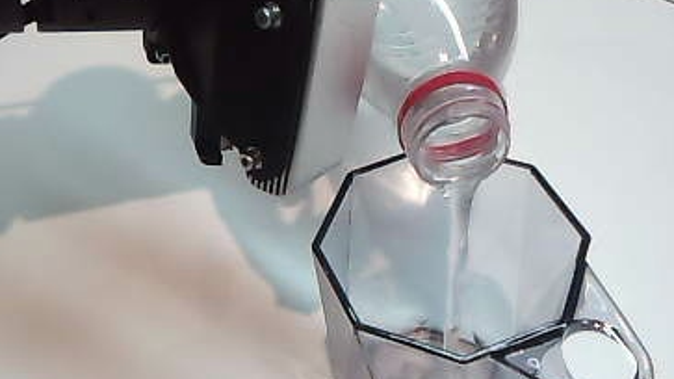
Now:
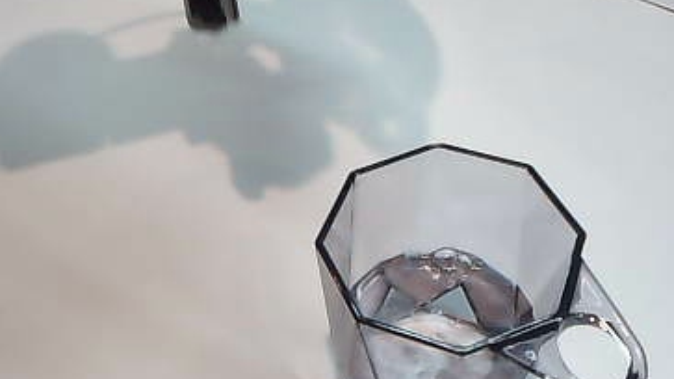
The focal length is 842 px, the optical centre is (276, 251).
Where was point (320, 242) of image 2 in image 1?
[316, 245]
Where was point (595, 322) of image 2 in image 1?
[600, 328]
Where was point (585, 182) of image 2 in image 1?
[588, 181]
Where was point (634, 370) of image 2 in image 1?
[640, 378]
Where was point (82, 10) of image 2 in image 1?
hidden
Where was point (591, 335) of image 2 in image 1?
[596, 341]
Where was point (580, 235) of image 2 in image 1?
[584, 237]
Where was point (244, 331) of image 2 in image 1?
[242, 333]
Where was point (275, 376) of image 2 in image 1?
out of view
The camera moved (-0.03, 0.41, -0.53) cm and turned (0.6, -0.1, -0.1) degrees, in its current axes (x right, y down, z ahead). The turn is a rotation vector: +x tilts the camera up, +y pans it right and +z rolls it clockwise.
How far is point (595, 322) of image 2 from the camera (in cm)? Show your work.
Match in image 1: (600, 328)
Lens distortion: small
Corrected for the turn = (600, 328) rotated by (-0.6, 0.1, 0.1) degrees = (602, 338)
Disparity in y = 338 - 322 = 16 px
Pixels from centre = 338 - 251 = 87 px
Depth = (focal length * move down - pixels from centre * move ahead) / disparity = (842 * 0.41 - 87 * (-0.53)) / 16 = (345.22 - (-46.11)) / 16 = 391.33 / 16 = 24.5 cm
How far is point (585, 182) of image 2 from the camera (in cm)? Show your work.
Match in image 1: (588, 181)
Lens distortion: small
Corrected for the turn = (588, 181) rotated by (-0.6, 0.1, 0.1) degrees = (590, 190)
Disparity in y = 190 - 182 = 8 px, too small to triangulate
Estimated depth ≈ 40.3 cm
